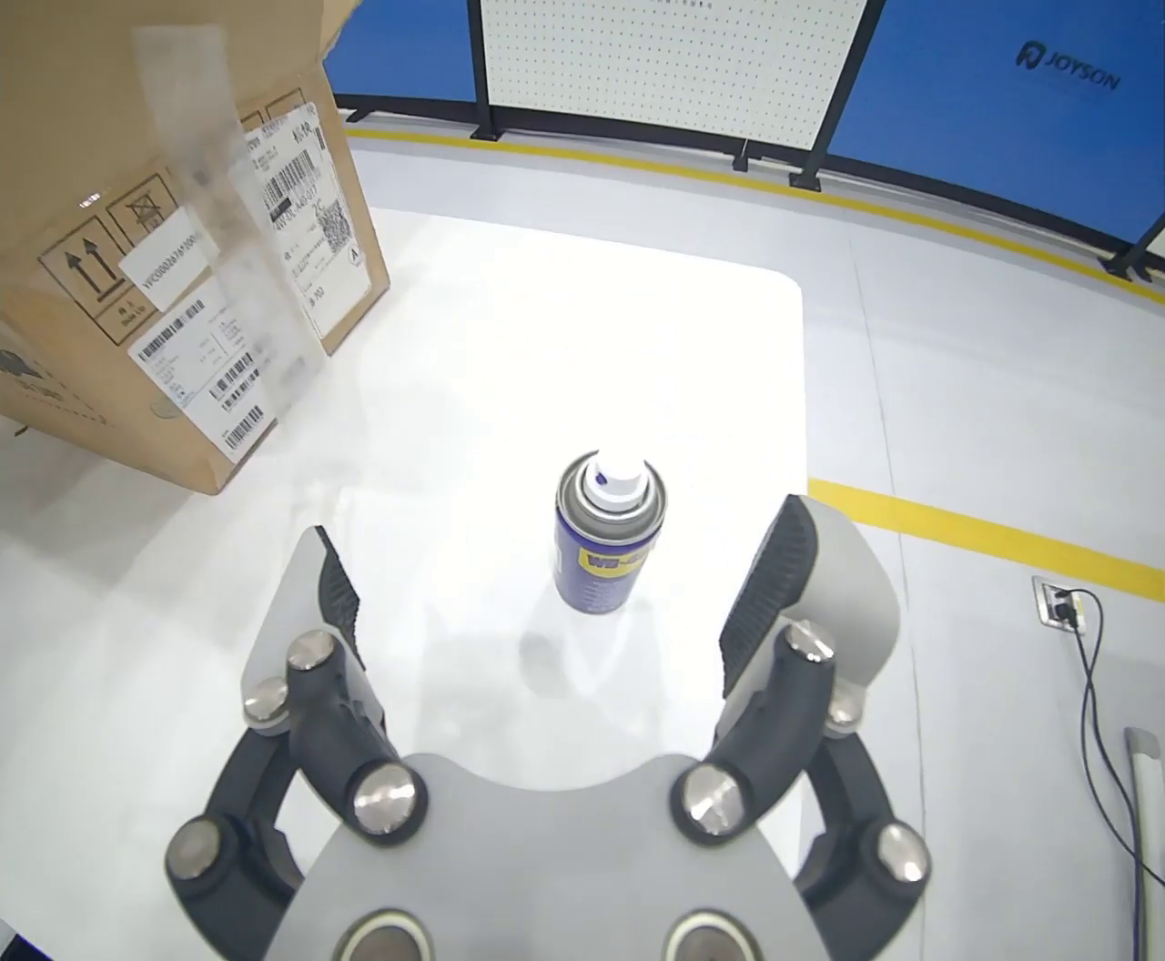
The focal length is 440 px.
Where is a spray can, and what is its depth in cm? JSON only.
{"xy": [609, 541], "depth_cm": 16.8}
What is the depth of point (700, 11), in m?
1.506
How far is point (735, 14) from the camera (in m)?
1.486
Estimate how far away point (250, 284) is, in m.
0.251
